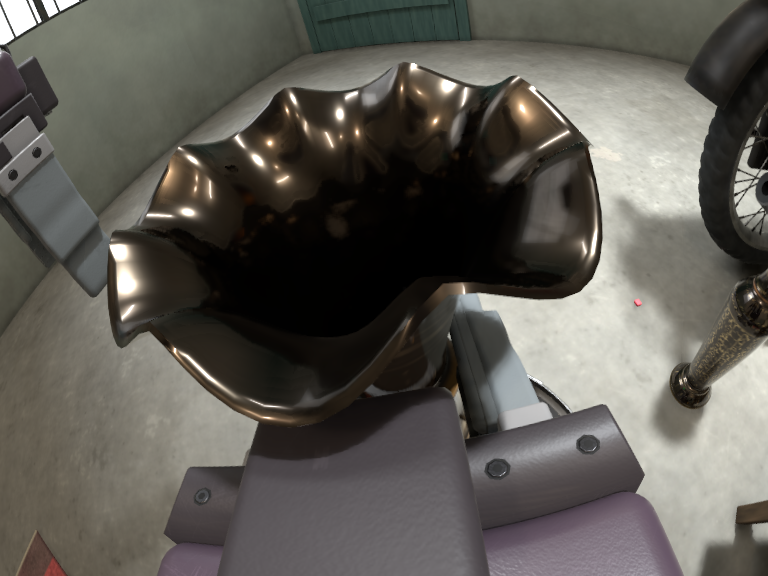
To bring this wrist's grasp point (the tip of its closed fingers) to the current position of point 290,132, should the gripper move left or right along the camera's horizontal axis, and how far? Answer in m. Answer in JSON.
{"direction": "left", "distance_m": 0.033}

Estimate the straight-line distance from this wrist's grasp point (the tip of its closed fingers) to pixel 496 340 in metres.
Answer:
0.06

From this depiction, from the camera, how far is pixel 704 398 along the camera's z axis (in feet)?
1.51

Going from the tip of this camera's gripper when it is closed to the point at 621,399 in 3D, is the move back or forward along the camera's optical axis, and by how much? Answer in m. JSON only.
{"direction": "forward", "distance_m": 0.367}

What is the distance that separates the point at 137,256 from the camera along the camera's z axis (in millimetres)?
69

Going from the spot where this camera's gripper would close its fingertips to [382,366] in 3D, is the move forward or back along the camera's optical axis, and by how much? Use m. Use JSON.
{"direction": "back", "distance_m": 0.118}

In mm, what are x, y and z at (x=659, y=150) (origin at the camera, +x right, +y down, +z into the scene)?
(864, -431, 927)

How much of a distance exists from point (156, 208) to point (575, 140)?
0.11 meters

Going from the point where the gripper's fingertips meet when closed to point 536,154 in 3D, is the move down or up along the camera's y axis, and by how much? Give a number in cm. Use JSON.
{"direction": "up", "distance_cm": 4.2}

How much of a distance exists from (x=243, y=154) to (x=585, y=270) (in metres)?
0.10

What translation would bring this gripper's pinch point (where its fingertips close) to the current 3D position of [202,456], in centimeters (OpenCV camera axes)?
(-34.1, 30.1, 45.0)

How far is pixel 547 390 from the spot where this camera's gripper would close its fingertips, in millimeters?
236

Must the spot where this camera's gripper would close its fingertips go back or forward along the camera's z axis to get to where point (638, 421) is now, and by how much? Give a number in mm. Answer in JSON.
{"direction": "forward", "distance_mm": 335}

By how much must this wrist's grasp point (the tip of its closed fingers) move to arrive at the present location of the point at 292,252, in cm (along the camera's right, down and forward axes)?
(-3.2, -2.3, -4.3)

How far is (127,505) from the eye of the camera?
55.2 centimetres

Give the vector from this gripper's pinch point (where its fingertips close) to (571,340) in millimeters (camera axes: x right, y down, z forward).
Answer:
(329, 81, 460)

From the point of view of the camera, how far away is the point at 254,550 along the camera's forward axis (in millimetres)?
35

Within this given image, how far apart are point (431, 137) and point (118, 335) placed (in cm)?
9.4

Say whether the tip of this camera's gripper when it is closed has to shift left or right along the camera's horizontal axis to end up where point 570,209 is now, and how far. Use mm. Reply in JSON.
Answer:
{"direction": "right", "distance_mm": 26}

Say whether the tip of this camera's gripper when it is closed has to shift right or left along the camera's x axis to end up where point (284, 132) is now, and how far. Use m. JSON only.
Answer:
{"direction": "left", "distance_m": 0.035}
